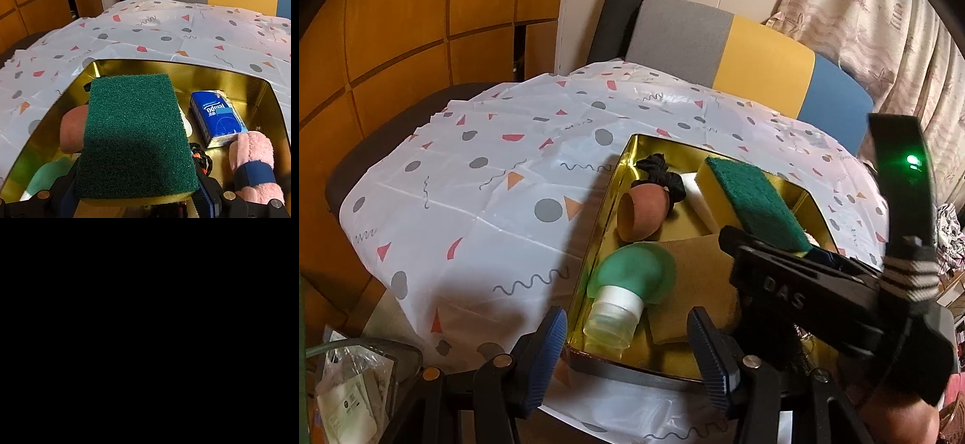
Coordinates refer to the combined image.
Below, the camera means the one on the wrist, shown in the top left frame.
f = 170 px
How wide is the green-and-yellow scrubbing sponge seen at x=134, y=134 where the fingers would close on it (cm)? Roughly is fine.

Around 7 cm across.

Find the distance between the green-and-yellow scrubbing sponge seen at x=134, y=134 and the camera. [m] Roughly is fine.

Looks like 0.11 m.

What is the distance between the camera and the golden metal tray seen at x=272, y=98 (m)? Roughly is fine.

About 0.17 m.

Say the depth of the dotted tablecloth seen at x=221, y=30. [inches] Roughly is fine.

I'd say 17 in.

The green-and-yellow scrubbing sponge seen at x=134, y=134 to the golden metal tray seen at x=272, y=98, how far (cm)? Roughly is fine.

That's roughly 19 cm.

